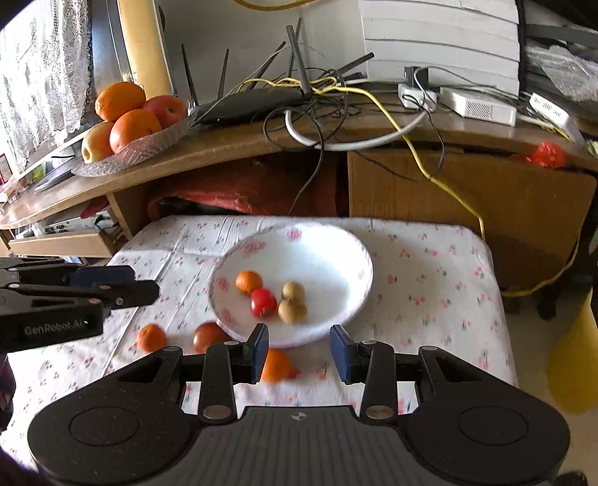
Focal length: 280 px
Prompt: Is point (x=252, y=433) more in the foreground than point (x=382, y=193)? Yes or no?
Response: Yes

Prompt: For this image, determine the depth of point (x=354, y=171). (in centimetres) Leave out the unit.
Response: 34.6

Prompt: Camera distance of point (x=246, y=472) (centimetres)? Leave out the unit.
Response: 3.8

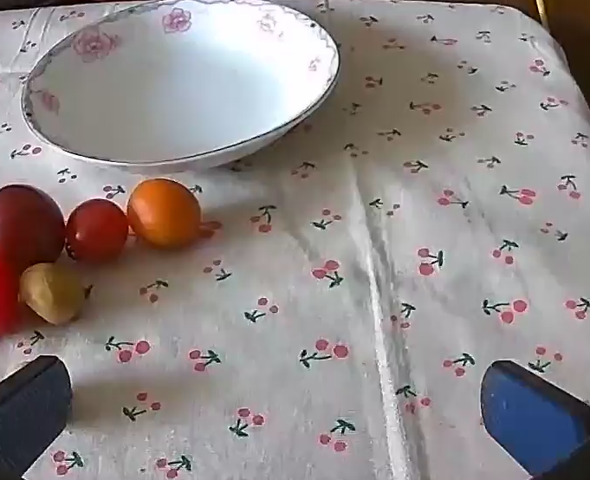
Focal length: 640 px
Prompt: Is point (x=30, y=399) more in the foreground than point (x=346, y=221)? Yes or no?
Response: Yes

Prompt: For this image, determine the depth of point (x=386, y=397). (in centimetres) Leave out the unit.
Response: 23.9

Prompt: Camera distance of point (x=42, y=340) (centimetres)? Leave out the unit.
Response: 26.0

